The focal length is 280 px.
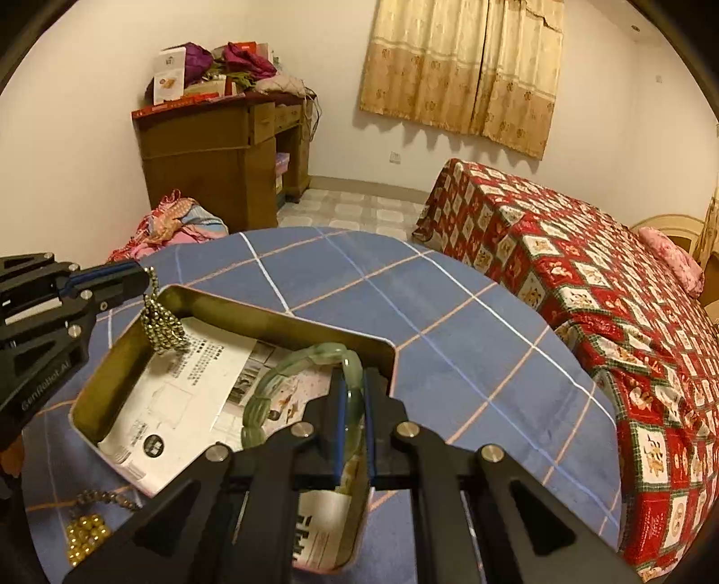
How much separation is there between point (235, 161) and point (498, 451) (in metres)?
1.172

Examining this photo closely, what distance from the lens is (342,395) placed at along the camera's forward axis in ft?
0.342

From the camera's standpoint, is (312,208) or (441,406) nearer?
(441,406)

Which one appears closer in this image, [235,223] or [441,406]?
[441,406]

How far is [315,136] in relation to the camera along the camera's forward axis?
1.862 m

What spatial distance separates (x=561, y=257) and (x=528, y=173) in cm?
202.2

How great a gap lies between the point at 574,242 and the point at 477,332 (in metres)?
0.549

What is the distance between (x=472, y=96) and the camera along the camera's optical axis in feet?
4.660

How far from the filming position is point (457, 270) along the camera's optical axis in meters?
0.331

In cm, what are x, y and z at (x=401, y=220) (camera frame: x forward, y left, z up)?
(186.8, -36.2, 61.1)

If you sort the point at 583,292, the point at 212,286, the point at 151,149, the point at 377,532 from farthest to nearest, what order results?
the point at 151,149, the point at 583,292, the point at 212,286, the point at 377,532

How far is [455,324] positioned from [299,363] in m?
0.192

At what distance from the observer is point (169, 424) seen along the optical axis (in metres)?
0.160

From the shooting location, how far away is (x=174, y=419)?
164mm

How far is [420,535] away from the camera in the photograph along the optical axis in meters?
0.047

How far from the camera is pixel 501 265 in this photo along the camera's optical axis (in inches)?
24.76

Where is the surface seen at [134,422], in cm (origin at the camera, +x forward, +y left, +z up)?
(15.1, 17.0, -9.1)

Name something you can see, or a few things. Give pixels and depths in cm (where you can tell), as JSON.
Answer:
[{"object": "green jade bangle", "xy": [287, 382]}, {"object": "gold metal tin", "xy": [278, 317], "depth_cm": 19.7}, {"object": "round table", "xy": [449, 315], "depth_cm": 27.7}, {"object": "red patterned cover", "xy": [583, 279], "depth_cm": 39.3}, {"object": "beaded metal chain", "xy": [162, 326]}, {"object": "wooden dresser", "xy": [215, 153], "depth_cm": 89.1}]
